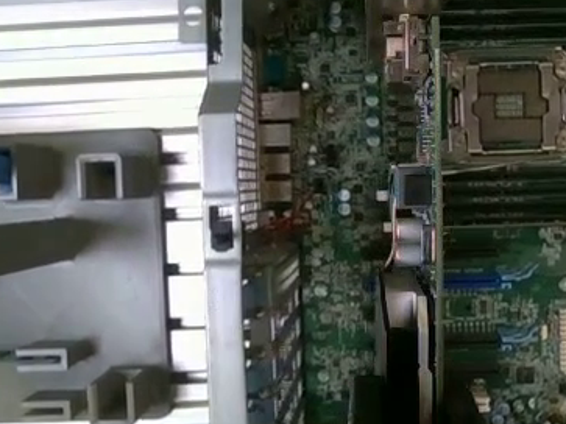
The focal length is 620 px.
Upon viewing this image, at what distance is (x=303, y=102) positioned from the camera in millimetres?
405

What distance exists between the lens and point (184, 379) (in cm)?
45.8

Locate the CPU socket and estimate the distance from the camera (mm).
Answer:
[509, 100], 390 mm

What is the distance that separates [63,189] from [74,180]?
0.010 metres

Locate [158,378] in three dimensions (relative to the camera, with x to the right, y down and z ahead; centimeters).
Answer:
(-8.7, 11.7, 45.1)

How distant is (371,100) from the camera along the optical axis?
399 mm

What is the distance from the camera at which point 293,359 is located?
1.265ft

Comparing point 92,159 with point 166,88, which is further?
point 166,88

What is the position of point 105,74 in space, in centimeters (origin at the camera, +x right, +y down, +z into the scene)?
(-12.4, -9.8, 45.6)

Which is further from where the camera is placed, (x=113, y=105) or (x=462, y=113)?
(x=113, y=105)

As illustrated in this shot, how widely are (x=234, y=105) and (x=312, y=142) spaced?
14.4cm

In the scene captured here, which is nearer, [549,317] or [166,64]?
[549,317]

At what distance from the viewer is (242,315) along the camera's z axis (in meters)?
0.274

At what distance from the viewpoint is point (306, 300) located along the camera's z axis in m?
0.419

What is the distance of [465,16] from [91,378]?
0.362m

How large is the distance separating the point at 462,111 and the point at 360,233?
0.105 meters

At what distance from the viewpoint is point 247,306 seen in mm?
279

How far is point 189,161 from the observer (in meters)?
0.449
